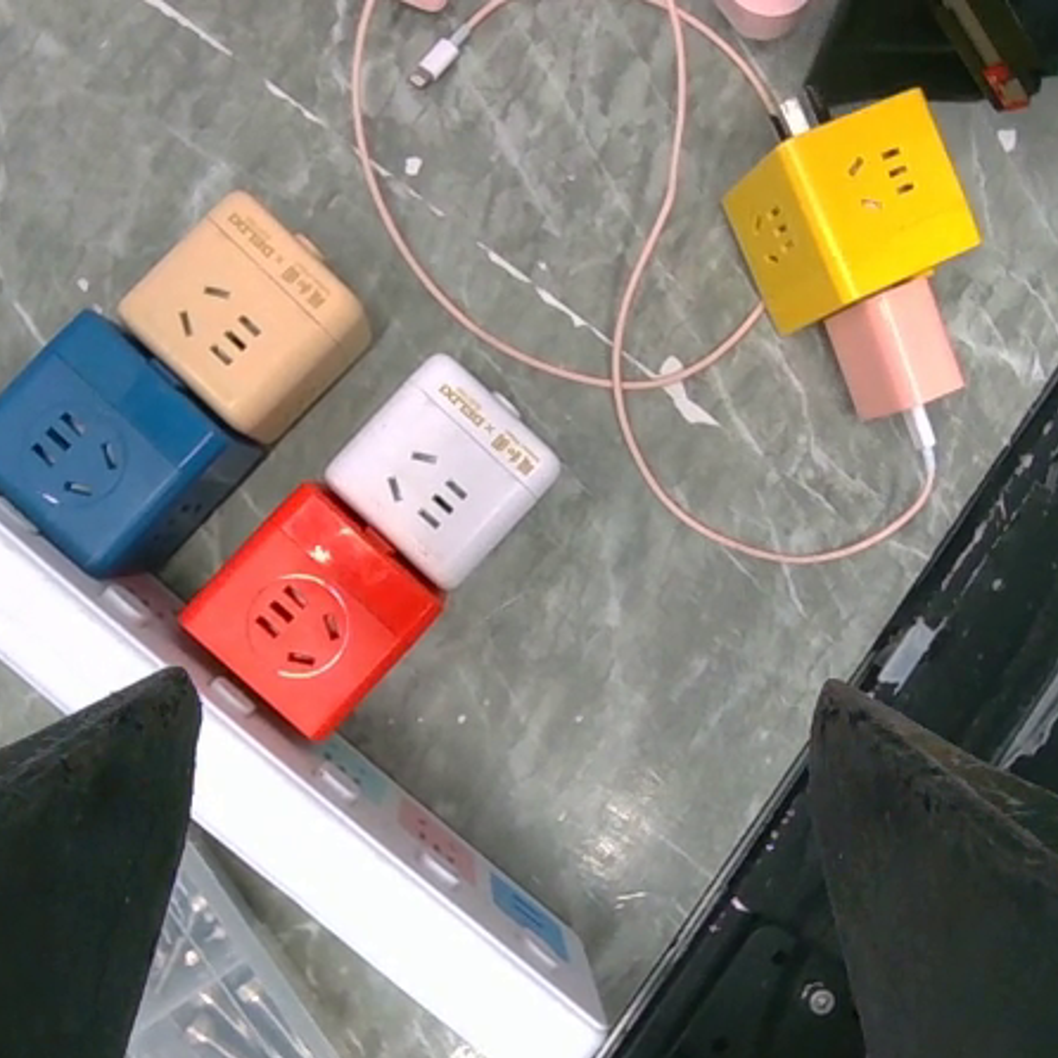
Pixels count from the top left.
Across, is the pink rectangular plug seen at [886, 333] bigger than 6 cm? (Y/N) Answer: N
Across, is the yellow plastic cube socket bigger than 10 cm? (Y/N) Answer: N
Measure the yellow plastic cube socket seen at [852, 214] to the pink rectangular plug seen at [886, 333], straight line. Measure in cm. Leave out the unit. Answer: 4.3
